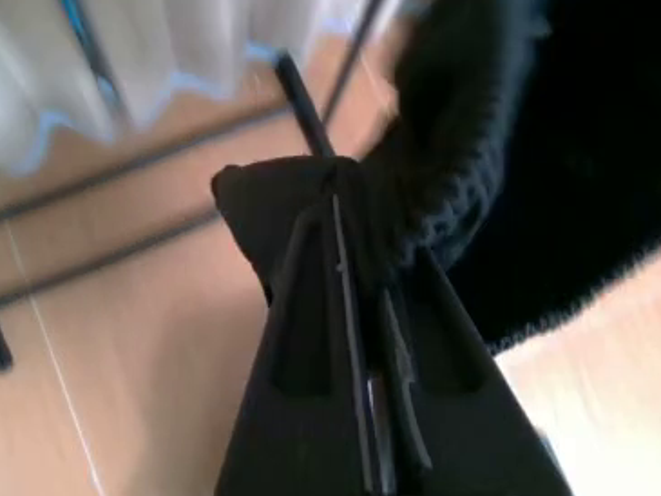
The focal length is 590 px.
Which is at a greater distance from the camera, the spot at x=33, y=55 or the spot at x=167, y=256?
the spot at x=167, y=256

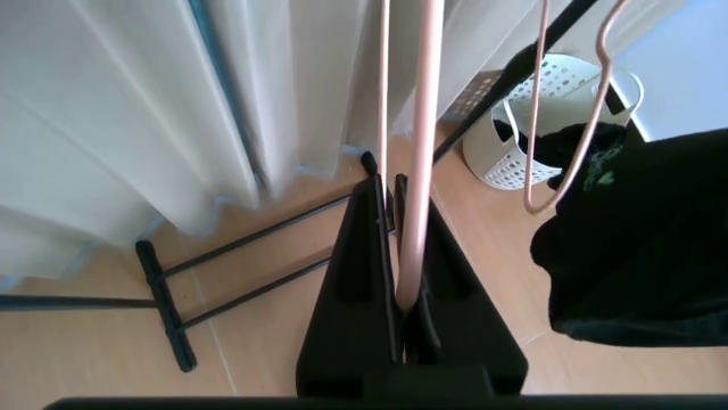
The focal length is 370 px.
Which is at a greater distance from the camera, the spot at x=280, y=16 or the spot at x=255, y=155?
the spot at x=255, y=155

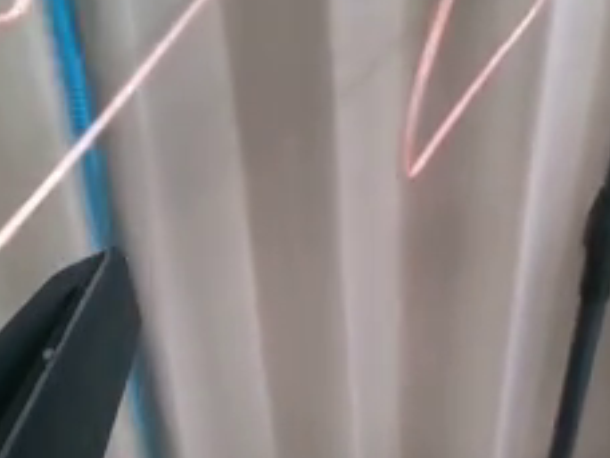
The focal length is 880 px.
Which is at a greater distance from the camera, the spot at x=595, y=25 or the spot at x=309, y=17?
the spot at x=595, y=25

